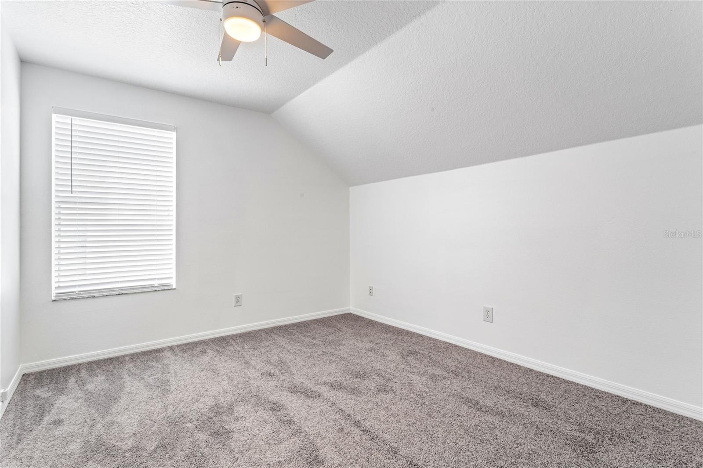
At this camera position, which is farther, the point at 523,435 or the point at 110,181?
the point at 110,181

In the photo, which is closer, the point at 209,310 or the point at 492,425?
the point at 492,425

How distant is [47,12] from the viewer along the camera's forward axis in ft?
6.66

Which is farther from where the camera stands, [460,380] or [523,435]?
[460,380]

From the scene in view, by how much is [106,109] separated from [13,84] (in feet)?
2.05

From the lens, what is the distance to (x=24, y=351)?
2.61 meters

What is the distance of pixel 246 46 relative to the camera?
237 centimetres

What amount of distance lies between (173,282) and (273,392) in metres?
1.60

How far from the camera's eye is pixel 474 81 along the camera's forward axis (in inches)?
92.4

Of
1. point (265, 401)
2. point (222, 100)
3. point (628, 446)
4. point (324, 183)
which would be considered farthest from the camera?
point (324, 183)

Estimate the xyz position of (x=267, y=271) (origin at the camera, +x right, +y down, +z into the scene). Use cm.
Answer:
(-91, 40, 382)

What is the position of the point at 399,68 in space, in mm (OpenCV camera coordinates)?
(341, -1177, 2490)

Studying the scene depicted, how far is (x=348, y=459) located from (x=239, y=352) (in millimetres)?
1727

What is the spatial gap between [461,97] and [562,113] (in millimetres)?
658

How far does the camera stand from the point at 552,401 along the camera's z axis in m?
2.15

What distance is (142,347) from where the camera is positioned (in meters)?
3.07

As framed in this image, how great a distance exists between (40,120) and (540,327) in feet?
13.4

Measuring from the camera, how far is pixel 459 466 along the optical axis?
5.16 ft

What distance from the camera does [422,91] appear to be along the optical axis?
2615 millimetres

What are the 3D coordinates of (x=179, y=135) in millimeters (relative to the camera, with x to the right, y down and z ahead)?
(-1601, -911, 3258)

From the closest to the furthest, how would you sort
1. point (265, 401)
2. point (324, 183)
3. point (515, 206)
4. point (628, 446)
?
point (628, 446) < point (265, 401) < point (515, 206) < point (324, 183)

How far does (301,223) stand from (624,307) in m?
3.02

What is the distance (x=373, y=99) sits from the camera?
291 centimetres
